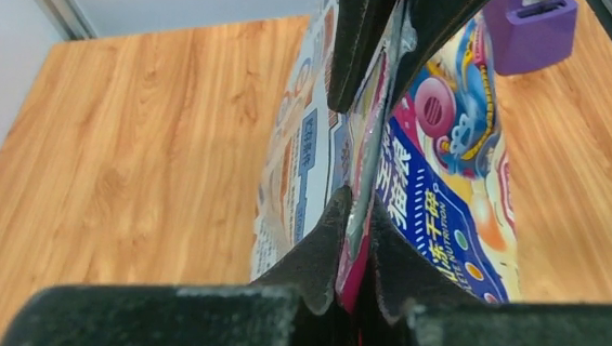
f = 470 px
<question>Taking 10 in as the threshold, is point 210,96 beyond it from the camera?
(1) Yes (2) No</question>
<answer>1</answer>
<question>Estimate depth: point 435,297.
(1) 9 in (2) 3 in (3) 6 in (4) 4 in</question>
<answer>2</answer>
<question>distance from camera to point 113,18?
(1) 15 in (2) 27 in (3) 8 in (4) 5 in</question>
<answer>2</answer>
<question>what is distance of point 92,210 to the camera
(1) 19 in (2) 12 in</question>
<answer>1</answer>
<question>Tell me the distance between the camera and point 69,258.
(1) 5 in (2) 18 in (3) 9 in</question>
<answer>2</answer>
